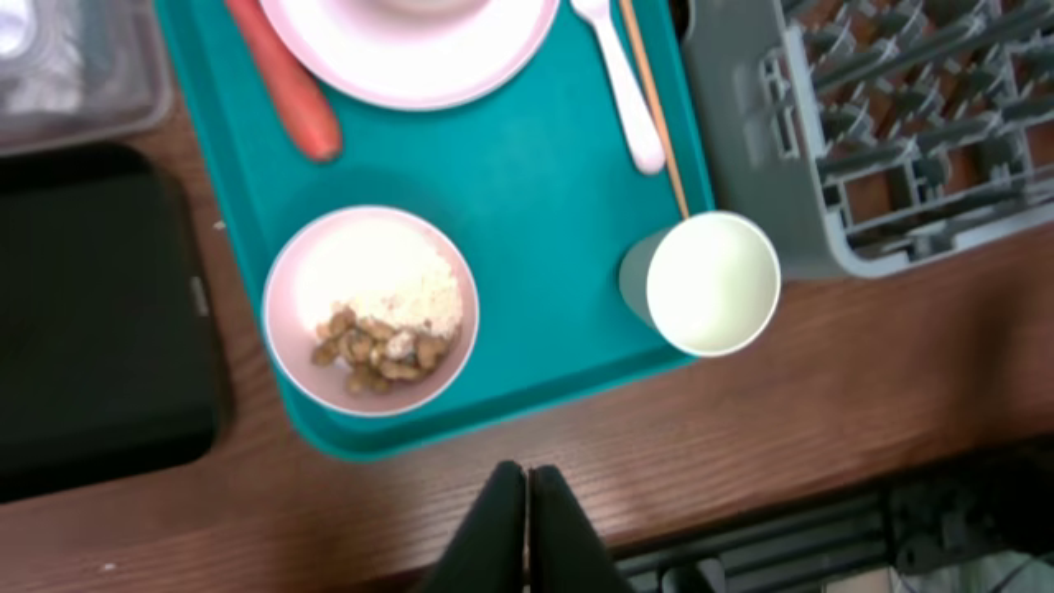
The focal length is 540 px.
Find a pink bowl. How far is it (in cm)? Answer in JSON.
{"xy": [287, 323], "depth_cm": 31.2}
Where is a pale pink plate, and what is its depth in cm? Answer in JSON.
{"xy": [415, 63], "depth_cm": 33.4}
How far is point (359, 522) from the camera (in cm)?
36.1
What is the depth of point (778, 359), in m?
0.388
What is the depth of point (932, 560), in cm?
39.9
